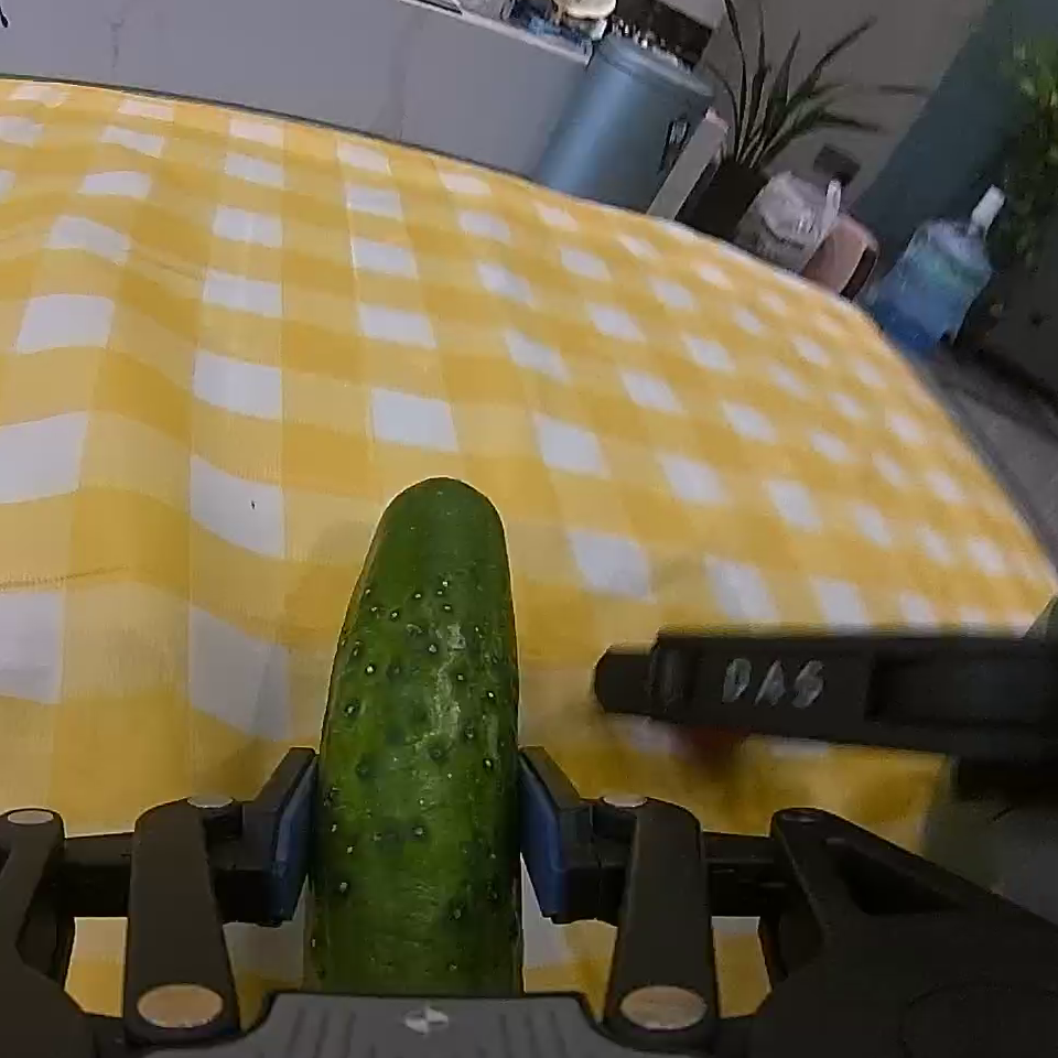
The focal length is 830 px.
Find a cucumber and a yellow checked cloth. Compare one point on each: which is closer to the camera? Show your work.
Cucumber: pixel (422, 719), depth: about 13.5 cm
Yellow checked cloth: pixel (36, 366), depth: about 22.1 cm
Compare the depths: 13.5 < 22.1
Closer to the camera: cucumber
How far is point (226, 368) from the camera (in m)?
0.263
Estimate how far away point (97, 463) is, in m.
0.201
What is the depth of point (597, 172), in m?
1.430
